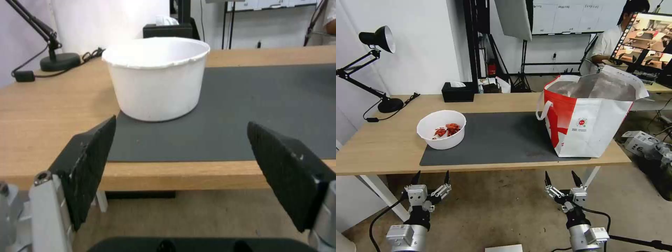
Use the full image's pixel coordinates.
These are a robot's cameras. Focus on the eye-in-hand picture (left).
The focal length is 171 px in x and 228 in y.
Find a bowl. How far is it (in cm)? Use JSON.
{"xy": [157, 78], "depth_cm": 29.5}
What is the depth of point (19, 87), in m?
0.540
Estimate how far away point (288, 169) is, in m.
0.087
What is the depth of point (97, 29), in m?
0.803
